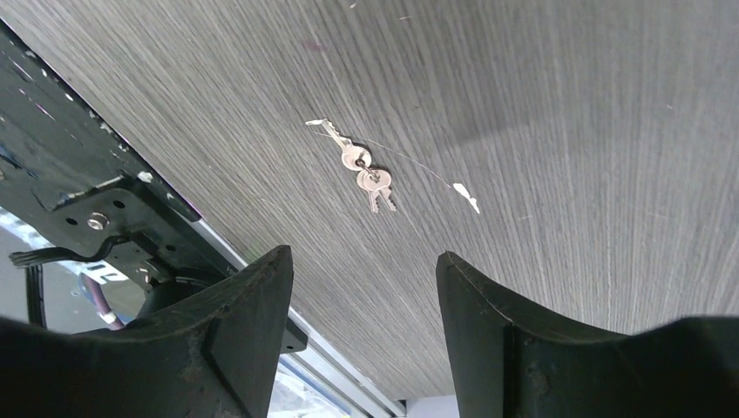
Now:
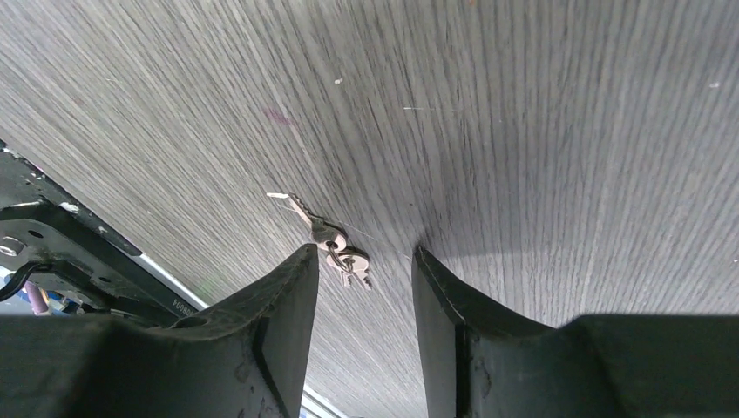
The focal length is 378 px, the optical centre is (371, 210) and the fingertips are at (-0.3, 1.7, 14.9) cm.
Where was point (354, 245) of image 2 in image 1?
[377, 161]
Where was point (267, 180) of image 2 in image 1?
[305, 109]
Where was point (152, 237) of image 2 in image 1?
[211, 195]
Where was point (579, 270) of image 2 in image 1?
[558, 146]
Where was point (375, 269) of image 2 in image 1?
[396, 186]
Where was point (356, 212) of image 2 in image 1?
[376, 125]
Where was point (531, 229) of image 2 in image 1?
[511, 111]
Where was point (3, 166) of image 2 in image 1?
[97, 144]
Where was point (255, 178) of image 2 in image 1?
[296, 108]
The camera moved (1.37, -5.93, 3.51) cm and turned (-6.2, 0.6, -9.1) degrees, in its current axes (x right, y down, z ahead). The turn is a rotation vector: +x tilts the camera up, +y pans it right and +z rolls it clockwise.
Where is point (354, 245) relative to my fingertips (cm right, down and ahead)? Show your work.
Match in image 1: (377, 161)
Lens distortion: small
Without the rotation = (377, 161) rotated by (6.2, -0.6, 9.1) degrees = (384, 120)
Parallax in y = 120 - 245 = -125 px
Pixels from centre = 120 - 210 = -90 px
Depth = (focal length · move down - pixels from centre · move ahead) / parallax = (378 · (-5.93) - (-90) · 3.51) / (-125) = (-2241.54 - (-315.9)) / (-125) = -1925.64 / (-125) = 15.4 cm
Right of the camera = (x - centre x) · depth / focal length = (354 - 371) · 15.4 / 378 = -0.7 cm
Down from the camera = (y - centre y) · depth / focal length = (245 - 210) · 15.4 / 378 = 1.4 cm
From the fingertips = (right, down, depth) - fingertips = (-0.7, 1.4, 15.4) - (-0.3, 1.7, 14.9) = (-0.4, -0.3, 0.5) cm
Is that point where the fingertips would close? yes
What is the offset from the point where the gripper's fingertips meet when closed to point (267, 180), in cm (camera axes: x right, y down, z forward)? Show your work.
Match in image 1: (305, 109)
Lens distortion: small
Without the rotation = (305, 109) rotated by (6.2, -0.6, 9.1) degrees = (319, 54)
Parallax in y = 54 - 180 = -126 px
Pixels from centre = 54 - 210 = -156 px
Depth = (focal length · move down - pixels from centre · move ahead) / parallax = (378 · (-5.93) - (-156) · 3.51) / (-126) = (-2241.54 - (-547.56)) / (-126) = -1693.98 / (-126) = 13.4 cm
Right of the camera = (x - centre x) · depth / focal length = (267 - 371) · 13.4 / 378 = -3.7 cm
Down from the camera = (y - centre y) · depth / focal length = (180 - 210) · 13.4 / 378 = -1.1 cm
From the fingertips = (right, down, depth) - fingertips = (-3.7, -1.1, 13.4) - (-0.3, 1.7, 14.9) = (-3.4, -2.8, -1.5) cm
Is that point where the fingertips would close? no
